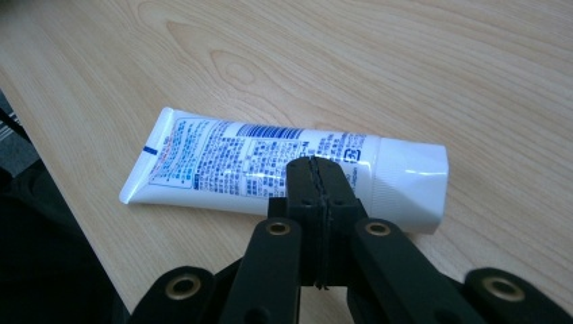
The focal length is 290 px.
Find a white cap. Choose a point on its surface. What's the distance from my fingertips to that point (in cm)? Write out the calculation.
Where the fingertips would meet: at (309, 178), depth ≈ 11.2 cm
White cap: at (411, 168), depth ≈ 10.7 cm
Forward = object depth − fingertip depth = 10.7 − 11.2 = -0.5 cm
Right of the fingertips ≈ 3.7 cm
Down from the fingertips ≈ -0.4 cm
Total distance = √(forward² + right² + down²) = √((-0.5)² + 3.7² + (-0.4)²) = 3.8 cm
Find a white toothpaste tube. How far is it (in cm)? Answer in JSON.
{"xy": [211, 162], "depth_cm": 13.9}
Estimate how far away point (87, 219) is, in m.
0.165
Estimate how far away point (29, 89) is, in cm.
22.2
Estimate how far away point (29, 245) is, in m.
0.234
